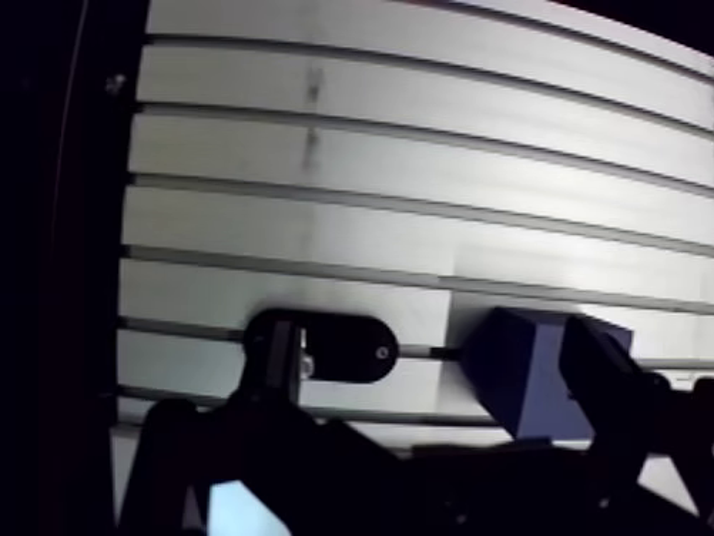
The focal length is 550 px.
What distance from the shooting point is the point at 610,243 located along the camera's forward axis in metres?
0.388

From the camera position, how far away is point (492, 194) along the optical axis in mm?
374

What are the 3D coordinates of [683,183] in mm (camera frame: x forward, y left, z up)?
(399, -276, 72)

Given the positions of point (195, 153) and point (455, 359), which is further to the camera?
point (455, 359)

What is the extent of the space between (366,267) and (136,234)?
159 millimetres

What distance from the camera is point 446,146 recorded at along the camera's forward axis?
36.7 cm

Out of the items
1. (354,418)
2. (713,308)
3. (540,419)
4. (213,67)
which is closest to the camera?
(540,419)

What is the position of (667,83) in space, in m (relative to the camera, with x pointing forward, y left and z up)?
(0.383, -0.259, 0.153)

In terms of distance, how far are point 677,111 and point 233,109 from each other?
1.161 ft

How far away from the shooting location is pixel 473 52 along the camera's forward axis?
364mm

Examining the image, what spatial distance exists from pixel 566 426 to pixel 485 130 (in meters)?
0.208

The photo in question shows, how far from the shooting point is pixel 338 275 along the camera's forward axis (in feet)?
1.224

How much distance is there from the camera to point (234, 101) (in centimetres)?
35.0

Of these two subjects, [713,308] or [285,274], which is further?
[713,308]

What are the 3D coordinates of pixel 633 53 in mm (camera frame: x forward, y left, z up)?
(384, -228, 176)

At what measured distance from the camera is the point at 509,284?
0.388m

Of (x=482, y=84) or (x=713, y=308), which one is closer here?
(x=482, y=84)

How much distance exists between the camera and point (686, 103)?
387 millimetres

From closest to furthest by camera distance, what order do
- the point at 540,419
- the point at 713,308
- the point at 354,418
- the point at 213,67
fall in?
the point at 540,419
the point at 213,67
the point at 354,418
the point at 713,308

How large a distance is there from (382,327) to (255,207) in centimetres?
11.6

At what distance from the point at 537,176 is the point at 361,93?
0.455 ft

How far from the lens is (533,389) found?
0.315 meters

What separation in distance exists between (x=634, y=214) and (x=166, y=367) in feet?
1.209
